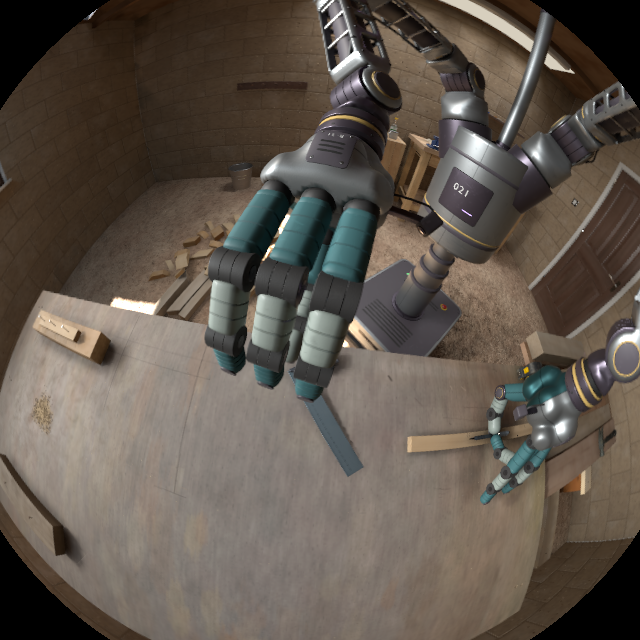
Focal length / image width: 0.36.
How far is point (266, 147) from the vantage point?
2.086 metres

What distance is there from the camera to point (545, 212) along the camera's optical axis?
1.636 metres

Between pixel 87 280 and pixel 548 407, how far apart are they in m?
2.819

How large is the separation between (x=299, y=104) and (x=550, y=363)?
9.474 ft

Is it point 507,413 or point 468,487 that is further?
point 507,413

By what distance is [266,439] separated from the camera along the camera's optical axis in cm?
36.5

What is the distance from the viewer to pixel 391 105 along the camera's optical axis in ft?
0.610

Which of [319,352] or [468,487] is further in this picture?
[468,487]

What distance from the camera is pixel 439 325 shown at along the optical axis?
115.7cm

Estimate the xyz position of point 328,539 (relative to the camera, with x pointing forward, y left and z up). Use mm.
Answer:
(273, -15, -383)

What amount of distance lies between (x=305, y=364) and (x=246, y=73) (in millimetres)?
2885

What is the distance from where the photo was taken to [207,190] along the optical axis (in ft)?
7.229

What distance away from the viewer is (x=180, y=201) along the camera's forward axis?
2050mm

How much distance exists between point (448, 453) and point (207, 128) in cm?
331.2

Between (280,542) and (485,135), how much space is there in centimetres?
112.0

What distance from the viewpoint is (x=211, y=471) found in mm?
316

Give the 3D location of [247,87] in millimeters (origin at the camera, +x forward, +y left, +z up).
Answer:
(1425, 749, 2401)

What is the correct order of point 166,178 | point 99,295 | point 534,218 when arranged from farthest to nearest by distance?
point 166,178
point 534,218
point 99,295

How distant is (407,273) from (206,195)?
89.93 inches

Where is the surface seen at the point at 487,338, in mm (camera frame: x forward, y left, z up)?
(1511, -1345, -149)

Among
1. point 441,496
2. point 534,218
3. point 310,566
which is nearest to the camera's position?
point 310,566

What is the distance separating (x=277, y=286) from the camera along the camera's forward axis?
0.450 ft

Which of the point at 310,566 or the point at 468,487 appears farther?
the point at 468,487
